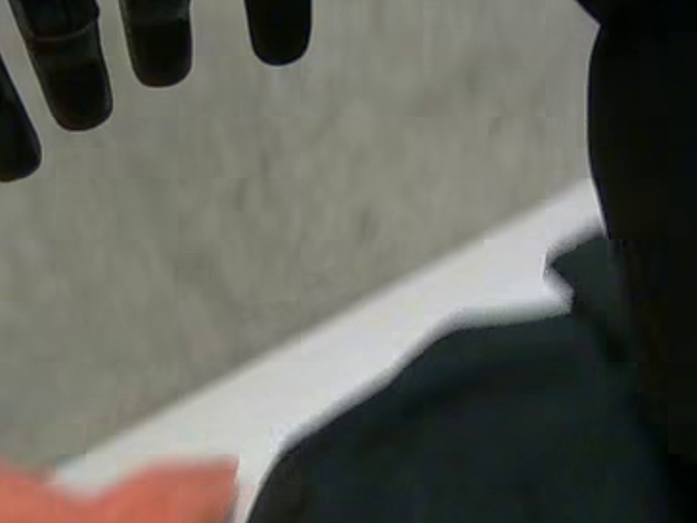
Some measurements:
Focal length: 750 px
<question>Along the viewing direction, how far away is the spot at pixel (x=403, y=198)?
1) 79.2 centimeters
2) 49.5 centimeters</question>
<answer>1) 79.2 centimeters</answer>
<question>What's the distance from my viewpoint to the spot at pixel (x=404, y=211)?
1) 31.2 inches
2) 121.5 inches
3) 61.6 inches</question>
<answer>1) 31.2 inches</answer>
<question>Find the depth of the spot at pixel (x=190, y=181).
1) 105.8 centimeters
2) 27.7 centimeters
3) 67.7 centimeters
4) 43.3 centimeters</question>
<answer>3) 67.7 centimeters</answer>
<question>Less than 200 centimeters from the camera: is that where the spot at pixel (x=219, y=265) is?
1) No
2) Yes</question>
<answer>2) Yes</answer>
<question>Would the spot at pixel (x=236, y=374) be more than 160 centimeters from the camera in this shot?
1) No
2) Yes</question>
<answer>1) No</answer>
